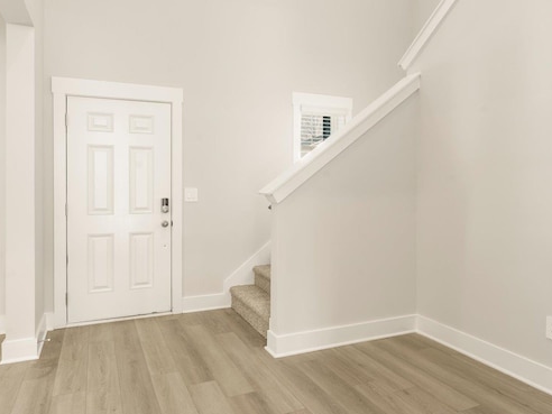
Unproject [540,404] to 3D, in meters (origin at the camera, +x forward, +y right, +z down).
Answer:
(2.23, 1.42, 1.06)

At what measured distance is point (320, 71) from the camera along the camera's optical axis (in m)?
4.31

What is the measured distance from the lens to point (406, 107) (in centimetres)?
316

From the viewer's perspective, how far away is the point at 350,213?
299cm

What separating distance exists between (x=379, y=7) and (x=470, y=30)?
7.35 ft

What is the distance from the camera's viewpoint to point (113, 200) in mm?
3404

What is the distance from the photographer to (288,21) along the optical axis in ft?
13.4

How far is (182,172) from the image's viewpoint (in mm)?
3619

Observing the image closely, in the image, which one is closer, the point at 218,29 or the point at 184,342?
the point at 184,342

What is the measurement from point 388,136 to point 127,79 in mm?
2301

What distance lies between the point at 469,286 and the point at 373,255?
2.25 ft

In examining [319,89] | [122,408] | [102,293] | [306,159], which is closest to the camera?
[122,408]

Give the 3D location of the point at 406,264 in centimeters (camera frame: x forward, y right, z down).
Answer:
(326, 106, 46)

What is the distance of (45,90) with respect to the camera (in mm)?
3099

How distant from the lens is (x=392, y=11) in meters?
4.77

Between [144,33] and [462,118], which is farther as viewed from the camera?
[144,33]

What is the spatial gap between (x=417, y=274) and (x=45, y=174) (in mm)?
3192

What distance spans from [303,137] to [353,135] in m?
1.44

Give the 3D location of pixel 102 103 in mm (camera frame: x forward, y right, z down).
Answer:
(3313, -1515, -903)

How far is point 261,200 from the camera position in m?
4.02

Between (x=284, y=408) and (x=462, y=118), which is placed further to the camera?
(x=462, y=118)

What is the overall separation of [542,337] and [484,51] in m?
1.85

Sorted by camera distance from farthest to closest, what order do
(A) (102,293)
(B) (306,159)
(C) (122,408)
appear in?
(A) (102,293) > (B) (306,159) > (C) (122,408)
